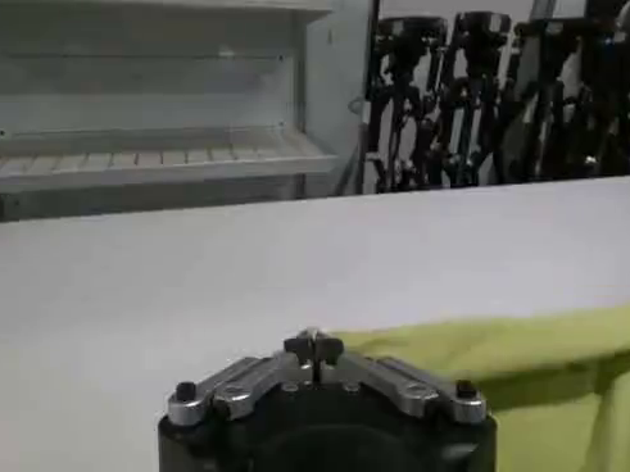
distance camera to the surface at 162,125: 1234 mm
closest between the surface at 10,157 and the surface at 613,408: the surface at 613,408
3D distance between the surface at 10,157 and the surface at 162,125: 416 mm
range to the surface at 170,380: 269 mm
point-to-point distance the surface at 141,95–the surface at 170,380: 1115 mm
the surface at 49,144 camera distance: 1049 mm
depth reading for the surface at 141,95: 1183 mm
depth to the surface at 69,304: 337 mm
